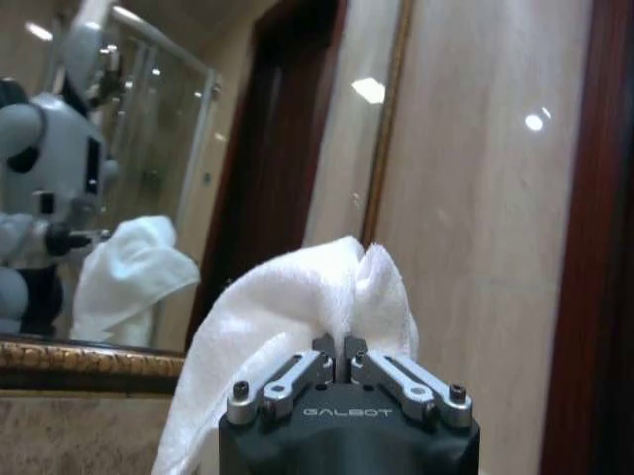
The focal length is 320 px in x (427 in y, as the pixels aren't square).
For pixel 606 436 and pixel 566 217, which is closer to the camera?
pixel 606 436

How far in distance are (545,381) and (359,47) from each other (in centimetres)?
93.4

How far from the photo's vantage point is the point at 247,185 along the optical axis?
5.331 feet

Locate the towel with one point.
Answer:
(287,307)

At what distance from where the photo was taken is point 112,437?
44.7 centimetres

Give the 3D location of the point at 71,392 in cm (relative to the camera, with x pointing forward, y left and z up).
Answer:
(41.7, 32.5, -14.5)

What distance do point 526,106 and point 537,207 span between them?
0.181 m

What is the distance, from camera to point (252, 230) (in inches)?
59.32

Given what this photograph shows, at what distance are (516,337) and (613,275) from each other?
168 mm

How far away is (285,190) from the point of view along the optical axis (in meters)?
1.362

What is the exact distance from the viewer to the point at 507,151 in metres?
0.706

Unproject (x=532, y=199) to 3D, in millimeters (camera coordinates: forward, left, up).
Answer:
(651, -426, 66)

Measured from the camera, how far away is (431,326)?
2.426 feet

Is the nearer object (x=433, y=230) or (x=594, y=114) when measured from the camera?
(x=594, y=114)

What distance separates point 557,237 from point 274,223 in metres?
1.000

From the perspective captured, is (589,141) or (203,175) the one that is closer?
(589,141)

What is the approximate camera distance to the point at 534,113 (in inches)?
27.00

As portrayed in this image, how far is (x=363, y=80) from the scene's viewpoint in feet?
3.566
